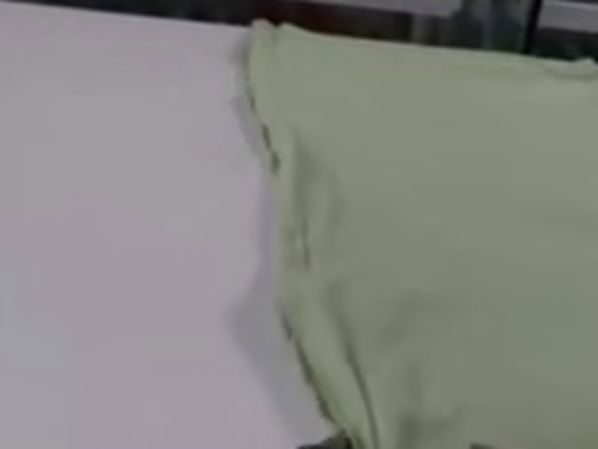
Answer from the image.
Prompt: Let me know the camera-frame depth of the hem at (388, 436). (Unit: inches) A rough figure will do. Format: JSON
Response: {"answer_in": 10}

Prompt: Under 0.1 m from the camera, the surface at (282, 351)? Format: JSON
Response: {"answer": false}

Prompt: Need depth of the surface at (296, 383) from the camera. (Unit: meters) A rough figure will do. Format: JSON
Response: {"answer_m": 0.26}

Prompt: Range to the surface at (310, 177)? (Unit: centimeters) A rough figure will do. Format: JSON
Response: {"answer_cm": 39}

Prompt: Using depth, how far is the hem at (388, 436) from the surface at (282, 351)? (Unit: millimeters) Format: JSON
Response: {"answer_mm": 49}

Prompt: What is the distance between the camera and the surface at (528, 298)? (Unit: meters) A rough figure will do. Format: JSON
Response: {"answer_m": 0.32}

